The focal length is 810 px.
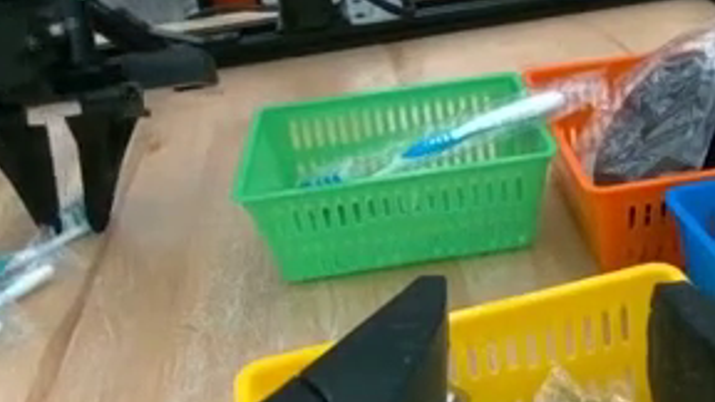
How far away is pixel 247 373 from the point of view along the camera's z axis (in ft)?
0.861

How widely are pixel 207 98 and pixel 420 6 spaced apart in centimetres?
23.9

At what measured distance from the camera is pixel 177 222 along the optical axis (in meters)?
0.490

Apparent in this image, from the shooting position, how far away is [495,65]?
64.6 cm

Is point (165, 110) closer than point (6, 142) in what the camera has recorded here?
No

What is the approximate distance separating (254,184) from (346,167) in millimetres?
83

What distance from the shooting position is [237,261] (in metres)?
0.438

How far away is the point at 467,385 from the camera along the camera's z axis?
276mm

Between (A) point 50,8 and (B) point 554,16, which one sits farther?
(B) point 554,16

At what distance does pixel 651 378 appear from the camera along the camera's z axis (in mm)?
99

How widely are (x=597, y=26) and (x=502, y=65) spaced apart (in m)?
0.122

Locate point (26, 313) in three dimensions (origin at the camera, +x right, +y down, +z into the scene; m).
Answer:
(-0.164, 0.056, 0.431)

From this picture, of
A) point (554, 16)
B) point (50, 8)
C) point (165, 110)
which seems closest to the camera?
point (50, 8)

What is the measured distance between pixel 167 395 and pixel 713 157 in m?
0.262

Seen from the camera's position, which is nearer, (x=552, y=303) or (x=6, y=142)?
(x=552, y=303)

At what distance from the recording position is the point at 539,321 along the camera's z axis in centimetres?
27.3

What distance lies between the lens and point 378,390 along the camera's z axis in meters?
0.073

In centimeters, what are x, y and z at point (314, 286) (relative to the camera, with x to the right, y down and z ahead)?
(-2.0, 4.2, 40.6)

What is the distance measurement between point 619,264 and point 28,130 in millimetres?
338

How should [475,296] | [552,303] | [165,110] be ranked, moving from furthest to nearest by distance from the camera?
[165,110]
[475,296]
[552,303]

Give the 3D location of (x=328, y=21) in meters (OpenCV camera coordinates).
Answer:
(-0.024, -0.163, 0.732)

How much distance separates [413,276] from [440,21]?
0.405 metres

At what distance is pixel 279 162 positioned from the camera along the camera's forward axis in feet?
1.459
